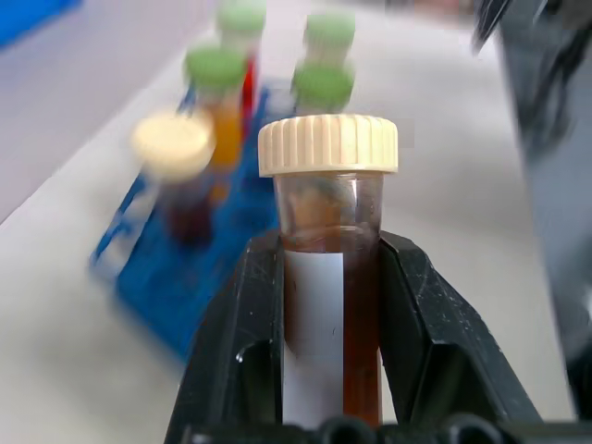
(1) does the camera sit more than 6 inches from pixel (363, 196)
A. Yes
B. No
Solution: B
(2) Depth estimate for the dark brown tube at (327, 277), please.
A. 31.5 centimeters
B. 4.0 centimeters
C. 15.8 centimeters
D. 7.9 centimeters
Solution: D
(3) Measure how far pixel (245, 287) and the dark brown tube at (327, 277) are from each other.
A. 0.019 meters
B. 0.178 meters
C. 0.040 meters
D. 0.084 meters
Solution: A
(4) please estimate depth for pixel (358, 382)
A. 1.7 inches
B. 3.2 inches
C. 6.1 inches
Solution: B
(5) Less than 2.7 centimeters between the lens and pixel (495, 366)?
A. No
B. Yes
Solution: A
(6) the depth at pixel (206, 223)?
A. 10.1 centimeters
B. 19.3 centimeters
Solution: B
